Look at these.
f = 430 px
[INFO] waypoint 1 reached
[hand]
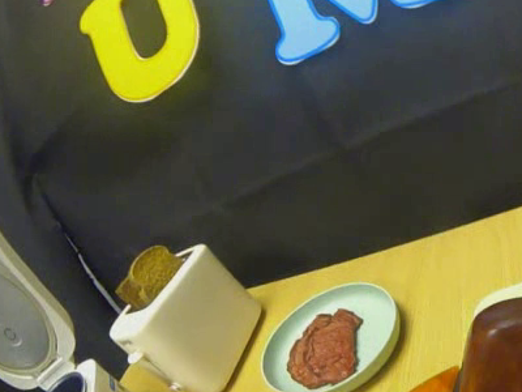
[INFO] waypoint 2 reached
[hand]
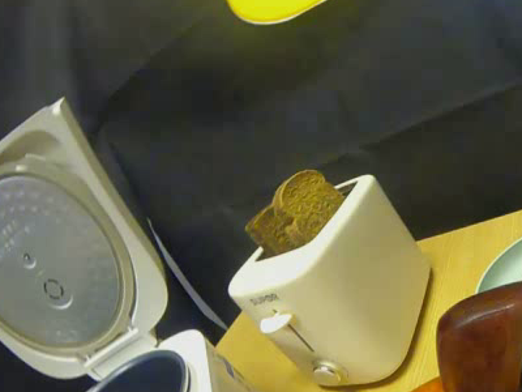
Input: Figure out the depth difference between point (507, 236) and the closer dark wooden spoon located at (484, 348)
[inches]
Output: 16.0
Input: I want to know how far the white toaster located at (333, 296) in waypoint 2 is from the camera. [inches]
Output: 14.3
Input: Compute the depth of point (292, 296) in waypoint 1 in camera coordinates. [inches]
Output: 28.6
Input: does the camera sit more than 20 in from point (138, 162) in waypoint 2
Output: Yes
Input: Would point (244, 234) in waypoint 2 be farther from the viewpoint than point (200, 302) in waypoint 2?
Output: No
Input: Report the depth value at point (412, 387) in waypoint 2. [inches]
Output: 14.0
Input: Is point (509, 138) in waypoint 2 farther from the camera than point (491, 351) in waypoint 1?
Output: Yes
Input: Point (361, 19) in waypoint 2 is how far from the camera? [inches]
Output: 22.7
